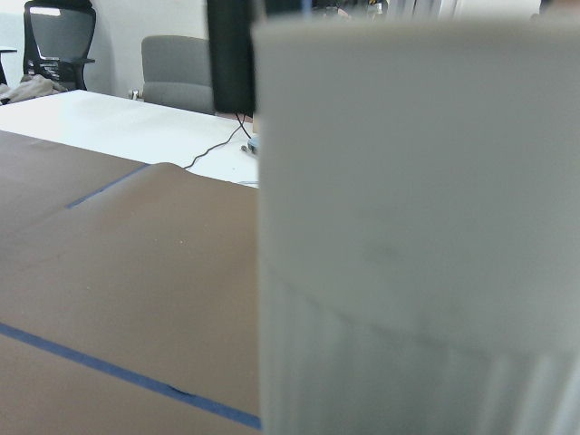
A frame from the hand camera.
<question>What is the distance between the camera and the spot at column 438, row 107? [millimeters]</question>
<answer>Looks like 142mm.</answer>
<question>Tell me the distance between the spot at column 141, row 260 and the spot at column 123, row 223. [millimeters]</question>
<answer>They're about 92mm apart.</answer>
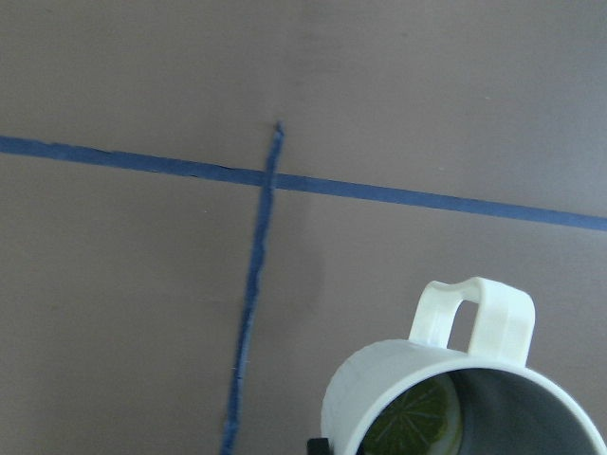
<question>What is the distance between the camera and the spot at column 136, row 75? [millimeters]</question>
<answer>Looks like 269mm.</answer>
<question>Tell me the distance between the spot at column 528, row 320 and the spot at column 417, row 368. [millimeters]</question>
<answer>They're about 65mm apart.</answer>
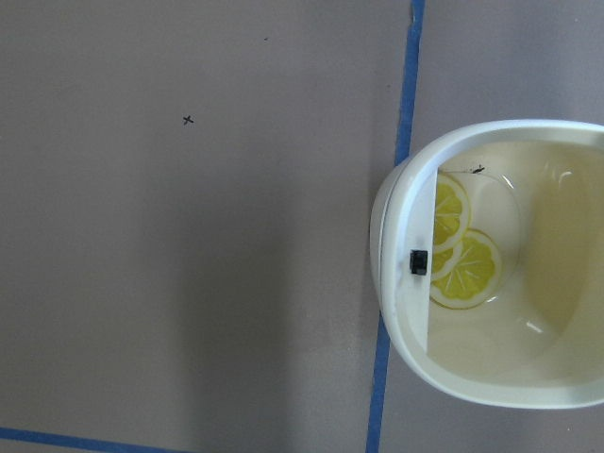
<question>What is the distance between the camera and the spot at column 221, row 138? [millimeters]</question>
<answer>Looks like 341mm.</answer>
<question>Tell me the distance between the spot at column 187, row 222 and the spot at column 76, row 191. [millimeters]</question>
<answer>They're about 93mm apart.</answer>
